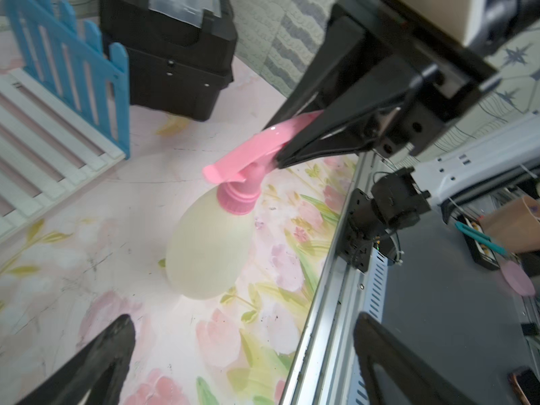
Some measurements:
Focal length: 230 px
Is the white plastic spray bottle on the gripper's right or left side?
left
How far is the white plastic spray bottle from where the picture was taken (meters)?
0.182m
